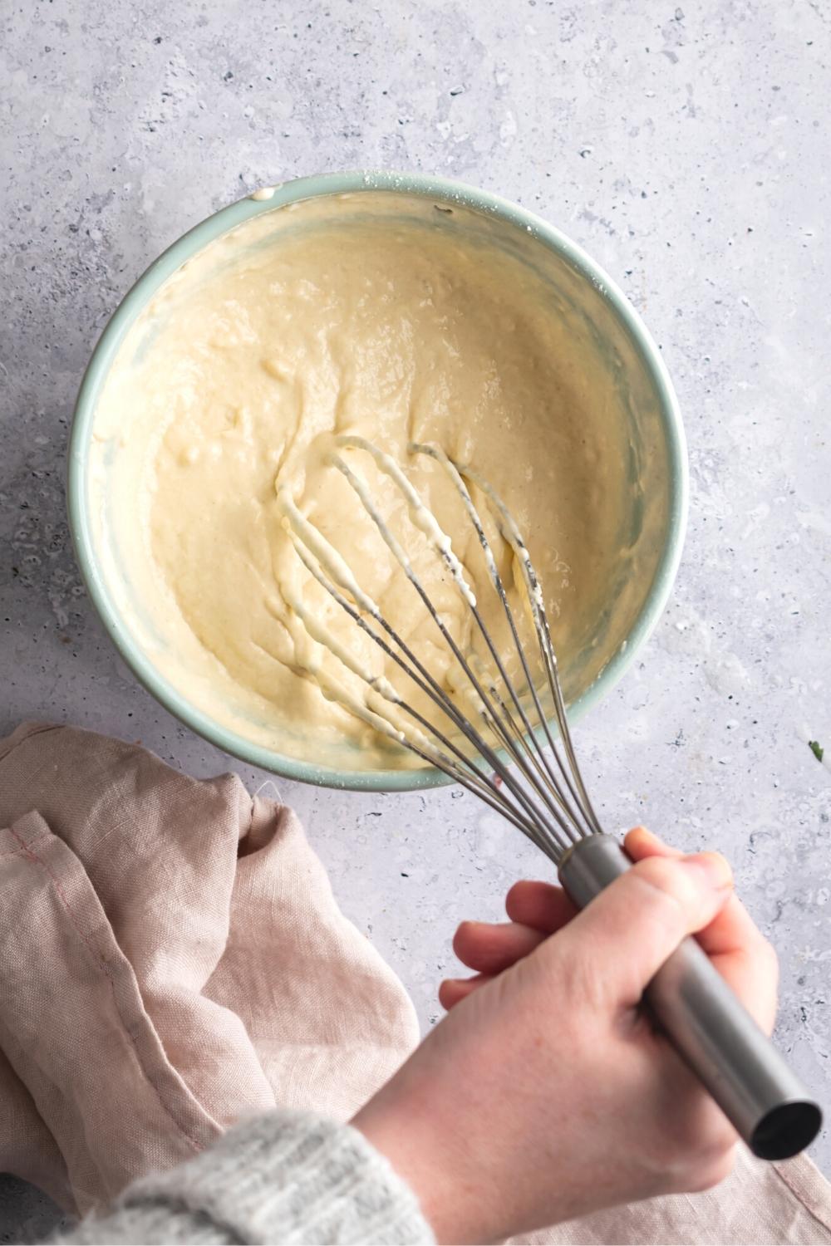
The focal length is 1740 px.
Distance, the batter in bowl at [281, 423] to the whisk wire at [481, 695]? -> 14.8 cm.
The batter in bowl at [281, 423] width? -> 19.8 cm.
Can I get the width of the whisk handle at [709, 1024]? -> 2.1 cm.
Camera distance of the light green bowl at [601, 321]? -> 61.4 cm.
